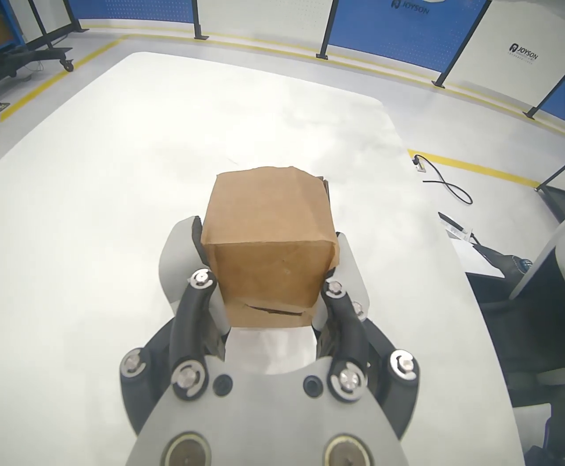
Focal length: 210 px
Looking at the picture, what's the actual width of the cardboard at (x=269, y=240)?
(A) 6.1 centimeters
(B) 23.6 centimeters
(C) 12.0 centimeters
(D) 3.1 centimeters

(A) 6.1 centimeters

